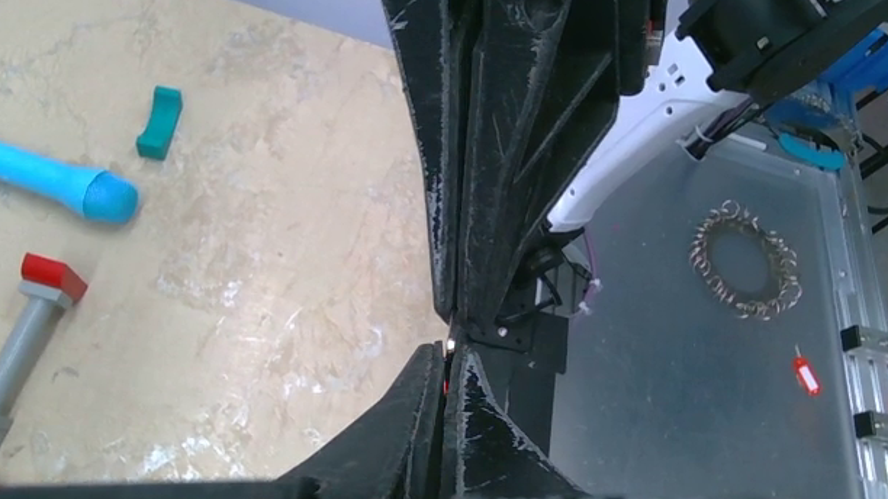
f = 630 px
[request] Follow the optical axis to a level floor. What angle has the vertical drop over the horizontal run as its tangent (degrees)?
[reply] 60
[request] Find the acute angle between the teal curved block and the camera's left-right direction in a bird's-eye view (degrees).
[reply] 87
